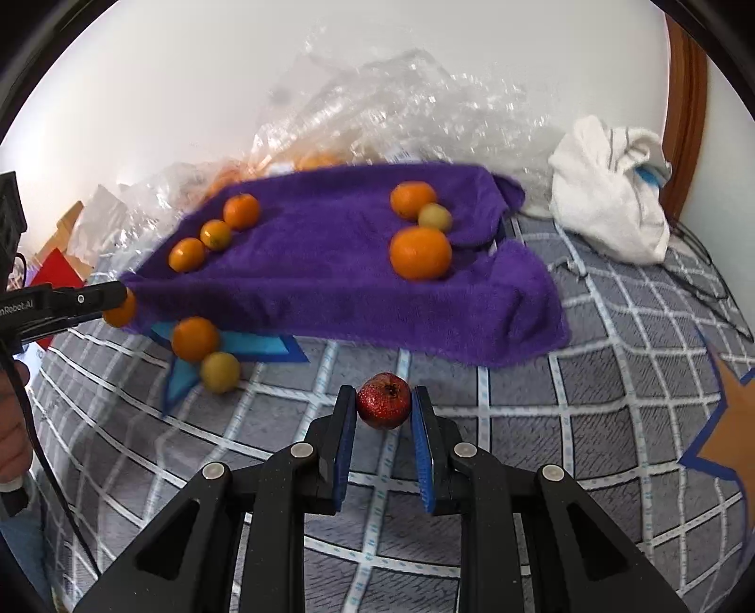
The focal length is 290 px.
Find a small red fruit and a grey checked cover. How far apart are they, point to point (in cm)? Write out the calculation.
Small red fruit: at (382, 399), depth ≈ 10.9 cm
Grey checked cover: at (589, 401), depth ≈ 12.0 cm
Offset in the image plane ≈ 10.8 cm
Depth offset = 12.0 - 10.9 = 1.1 cm
Straight-line distance = √(offset in the image plane² + depth offset²) = √(10.8² + 1.1²) = 10.9 cm
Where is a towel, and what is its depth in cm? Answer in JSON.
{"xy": [331, 264], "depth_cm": 21.7}
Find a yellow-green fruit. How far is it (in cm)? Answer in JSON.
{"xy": [219, 371], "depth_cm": 14.5}
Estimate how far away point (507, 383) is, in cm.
13.8
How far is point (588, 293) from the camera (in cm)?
16.2
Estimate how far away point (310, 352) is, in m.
0.167
